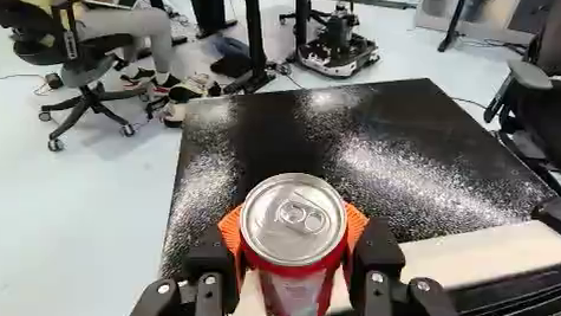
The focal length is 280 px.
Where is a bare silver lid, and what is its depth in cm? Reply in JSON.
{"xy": [292, 219], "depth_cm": 15.2}
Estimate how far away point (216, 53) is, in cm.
274.5
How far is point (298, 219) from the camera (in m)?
0.152
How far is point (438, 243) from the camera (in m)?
0.290
